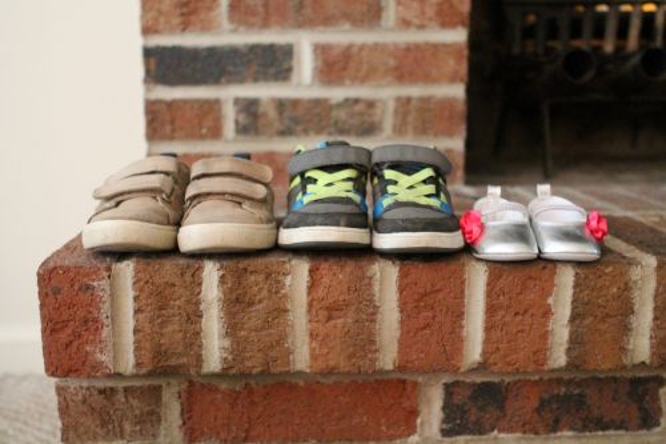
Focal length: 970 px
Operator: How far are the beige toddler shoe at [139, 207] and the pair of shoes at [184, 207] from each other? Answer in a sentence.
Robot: The straight-line distance between the beige toddler shoe at [139, 207] and the pair of shoes at [184, 207] is 5.6 cm.
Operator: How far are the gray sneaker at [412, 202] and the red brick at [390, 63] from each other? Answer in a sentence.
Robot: The straight-line distance between the gray sneaker at [412, 202] and the red brick at [390, 63] is 32.0 cm.
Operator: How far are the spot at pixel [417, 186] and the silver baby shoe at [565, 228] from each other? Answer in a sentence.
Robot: The straight-line distance between the spot at pixel [417, 186] and the silver baby shoe at [565, 228] is 12.7 cm.
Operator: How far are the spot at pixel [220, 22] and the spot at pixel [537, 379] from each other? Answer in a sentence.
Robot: The straight-line distance between the spot at pixel [220, 22] and the spot at pixel [537, 379] is 51.1 cm.
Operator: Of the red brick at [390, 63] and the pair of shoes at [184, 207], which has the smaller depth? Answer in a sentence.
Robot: Between the red brick at [390, 63] and the pair of shoes at [184, 207], the lens is nearest to the pair of shoes.
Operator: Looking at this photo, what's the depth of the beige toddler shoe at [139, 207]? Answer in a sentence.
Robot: The distance between the lens and the beige toddler shoe at [139, 207] is 79.4 cm.
